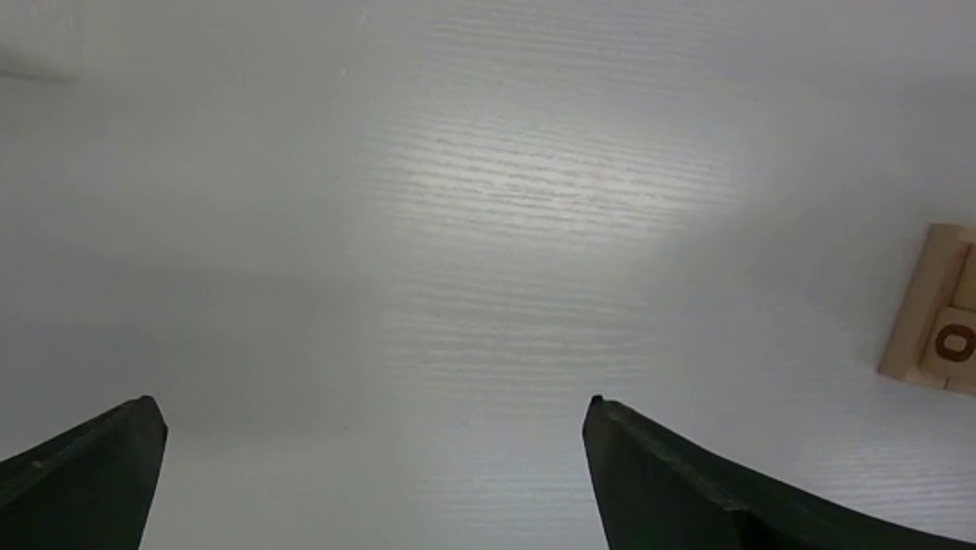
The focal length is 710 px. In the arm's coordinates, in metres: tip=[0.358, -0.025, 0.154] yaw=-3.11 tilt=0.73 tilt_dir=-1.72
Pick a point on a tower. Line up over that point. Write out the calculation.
Tower: pixel (942, 302)
Spot straight below the gripper: (328, 317)
Error right in the image ~ 0.278 m
Error up in the image ~ 0.000 m
Image right, in the arm's axes = (cos(yaw), sin(yaw)) = (cos(-3.11), sin(-3.11)) = (-1.000, -0.032)
Image up, in the arm's axes = (-sin(yaw), cos(yaw)) = (0.032, -1.000)
Move = error right * image right + error up * image up = 0.278 * (-1.000, -0.032) + 0.000 * (0.032, -1.000) = (-0.278, -0.009) m
Target = tip + move = (0.358, -0.025) + (-0.278, -0.009) = (0.080, -0.034) m
Distance to move = sqrt((-0.278)**2 + (-0.009)**2) = 0.278 m
Lined up before moving (within 0.02 m)? 0.278 >= 0.02, so no
